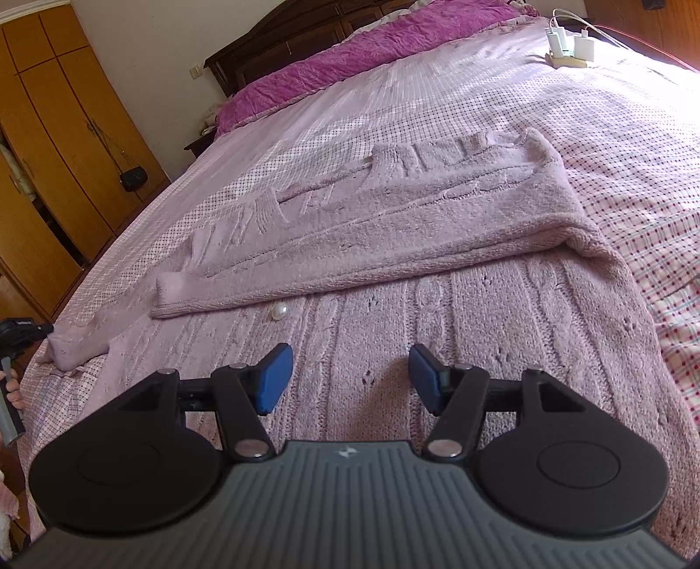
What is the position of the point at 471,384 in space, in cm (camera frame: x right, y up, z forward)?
(3.4, -3.1, 8.3)

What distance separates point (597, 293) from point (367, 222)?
18.0 cm

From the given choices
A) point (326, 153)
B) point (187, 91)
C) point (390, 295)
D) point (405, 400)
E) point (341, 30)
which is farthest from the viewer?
point (187, 91)

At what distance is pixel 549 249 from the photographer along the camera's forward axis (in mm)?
175

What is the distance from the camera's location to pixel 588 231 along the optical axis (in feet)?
0.50

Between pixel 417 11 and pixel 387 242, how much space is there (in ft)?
5.61

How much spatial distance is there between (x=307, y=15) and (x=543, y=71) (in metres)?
1.75

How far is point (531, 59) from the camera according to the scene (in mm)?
572

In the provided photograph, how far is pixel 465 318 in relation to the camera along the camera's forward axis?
167 mm

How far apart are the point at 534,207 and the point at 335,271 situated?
0.15m

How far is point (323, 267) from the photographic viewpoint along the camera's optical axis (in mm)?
250

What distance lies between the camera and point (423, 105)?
499mm

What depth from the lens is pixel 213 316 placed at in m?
0.27

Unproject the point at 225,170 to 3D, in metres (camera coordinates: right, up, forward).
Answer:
(-0.330, 0.274, 0.787)

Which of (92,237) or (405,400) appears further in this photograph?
(92,237)

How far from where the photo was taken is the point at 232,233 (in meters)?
0.39

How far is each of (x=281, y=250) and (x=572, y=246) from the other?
0.24 metres

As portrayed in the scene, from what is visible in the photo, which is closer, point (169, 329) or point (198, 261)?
point (169, 329)

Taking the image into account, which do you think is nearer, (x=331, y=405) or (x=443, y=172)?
(x=331, y=405)

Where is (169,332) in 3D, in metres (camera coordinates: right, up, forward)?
(-0.176, -0.057, 0.281)

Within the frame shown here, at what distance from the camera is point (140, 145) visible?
2.18m

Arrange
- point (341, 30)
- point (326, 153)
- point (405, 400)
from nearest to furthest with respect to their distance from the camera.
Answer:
point (405, 400) < point (326, 153) < point (341, 30)

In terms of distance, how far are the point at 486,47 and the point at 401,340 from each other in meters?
1.10
